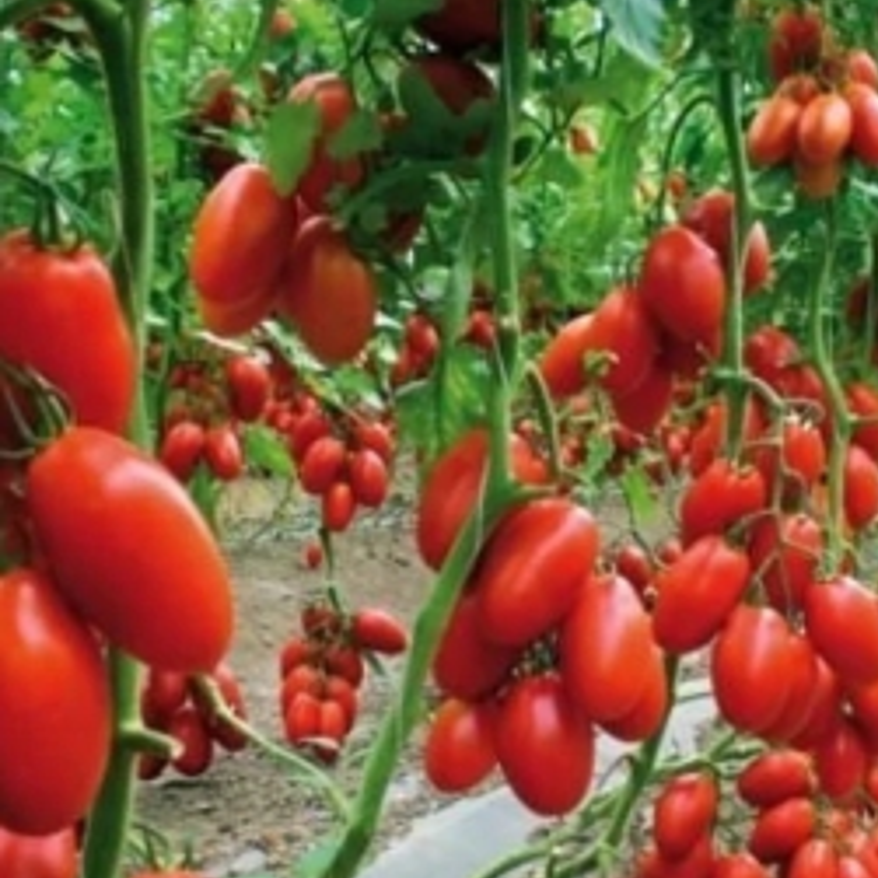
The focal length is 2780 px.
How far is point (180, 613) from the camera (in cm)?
75.4
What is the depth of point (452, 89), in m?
1.11
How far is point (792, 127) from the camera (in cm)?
138.0
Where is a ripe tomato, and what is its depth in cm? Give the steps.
Pixel: (131, 550)
Edges: (54, 442), (211, 666)
Apparent size = sqrt((211 - 54)^2 + (666 - 442)^2) = 274 px
True size: about 7.3 cm
Depth = focal length * true size / apparent size = 2780 * 7.3 / 274 = 74.1 cm
